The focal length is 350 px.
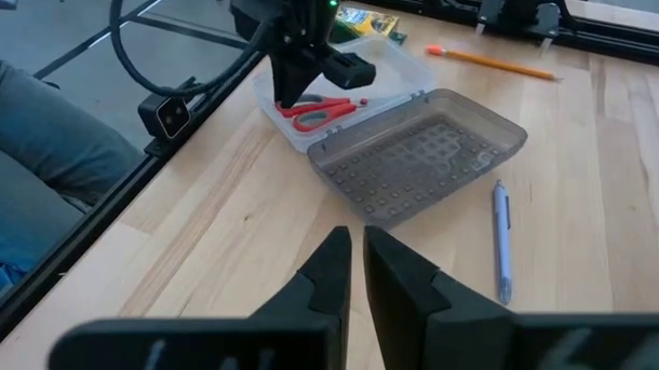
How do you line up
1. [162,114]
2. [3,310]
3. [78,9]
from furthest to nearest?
[78,9] > [162,114] > [3,310]

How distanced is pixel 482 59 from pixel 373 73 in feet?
0.90

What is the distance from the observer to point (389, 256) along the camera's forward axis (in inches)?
3.25

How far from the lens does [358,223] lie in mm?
360

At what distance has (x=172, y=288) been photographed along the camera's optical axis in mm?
315

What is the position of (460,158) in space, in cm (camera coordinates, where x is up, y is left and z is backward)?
(3.2, -15.4, -41.2)

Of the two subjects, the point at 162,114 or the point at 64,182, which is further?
the point at 64,182

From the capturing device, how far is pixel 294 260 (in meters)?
0.33

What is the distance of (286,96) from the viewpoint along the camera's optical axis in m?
0.41

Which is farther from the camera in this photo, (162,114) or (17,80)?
(17,80)

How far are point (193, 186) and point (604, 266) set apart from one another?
1.393 ft

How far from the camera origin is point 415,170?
39.9cm

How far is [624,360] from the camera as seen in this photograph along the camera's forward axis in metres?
0.04

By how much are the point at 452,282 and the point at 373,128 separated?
370 mm

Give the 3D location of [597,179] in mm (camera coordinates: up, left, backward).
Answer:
(6, -310, -404)

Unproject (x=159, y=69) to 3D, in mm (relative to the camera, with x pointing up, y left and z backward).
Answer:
(613, 902, -1839)

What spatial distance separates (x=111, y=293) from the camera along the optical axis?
311 millimetres

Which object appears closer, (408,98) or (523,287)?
(523,287)

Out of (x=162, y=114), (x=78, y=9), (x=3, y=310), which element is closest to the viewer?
(x=3, y=310)

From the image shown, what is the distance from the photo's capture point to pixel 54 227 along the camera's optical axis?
25.27 inches

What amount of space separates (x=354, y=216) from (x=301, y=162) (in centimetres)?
9.4

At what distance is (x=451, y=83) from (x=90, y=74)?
1.98 metres

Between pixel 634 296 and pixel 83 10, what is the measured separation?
290.8 cm
